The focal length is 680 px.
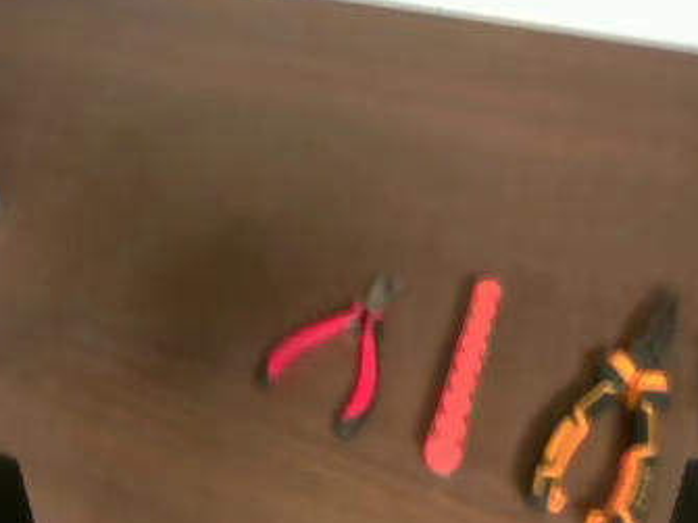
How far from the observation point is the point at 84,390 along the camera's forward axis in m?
0.423

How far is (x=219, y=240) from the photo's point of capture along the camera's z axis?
1.576ft

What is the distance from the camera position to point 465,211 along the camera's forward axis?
0.479 meters

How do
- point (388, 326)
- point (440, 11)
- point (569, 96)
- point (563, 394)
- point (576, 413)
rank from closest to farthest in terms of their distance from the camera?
point (576, 413), point (563, 394), point (388, 326), point (569, 96), point (440, 11)

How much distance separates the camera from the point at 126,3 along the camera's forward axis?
64.5 centimetres

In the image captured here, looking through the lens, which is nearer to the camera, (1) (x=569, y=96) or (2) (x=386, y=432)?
(2) (x=386, y=432)

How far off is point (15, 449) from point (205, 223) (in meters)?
0.189

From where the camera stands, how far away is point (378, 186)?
19.57 inches

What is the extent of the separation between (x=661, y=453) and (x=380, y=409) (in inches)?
6.23

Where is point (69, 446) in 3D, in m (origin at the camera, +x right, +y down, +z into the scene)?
(-0.166, 0.110, 0.404)

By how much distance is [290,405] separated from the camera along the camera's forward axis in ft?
1.342

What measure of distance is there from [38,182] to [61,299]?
11.6 centimetres

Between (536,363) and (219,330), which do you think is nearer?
(536,363)

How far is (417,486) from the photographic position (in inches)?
14.87

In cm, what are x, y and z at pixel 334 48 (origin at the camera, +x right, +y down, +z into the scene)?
(-1.3, -18.6, 58.6)

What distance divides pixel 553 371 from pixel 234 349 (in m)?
0.197

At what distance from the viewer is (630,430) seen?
0.380 metres

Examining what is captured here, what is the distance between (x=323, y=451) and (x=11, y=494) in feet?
1.022

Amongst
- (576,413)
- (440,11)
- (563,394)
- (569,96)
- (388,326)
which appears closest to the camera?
(576,413)

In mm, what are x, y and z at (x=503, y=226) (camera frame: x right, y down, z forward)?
(107, -25, 470)

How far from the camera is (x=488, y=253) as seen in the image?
0.459 metres

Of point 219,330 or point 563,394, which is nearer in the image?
point 563,394

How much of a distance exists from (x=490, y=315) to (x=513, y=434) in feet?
0.230
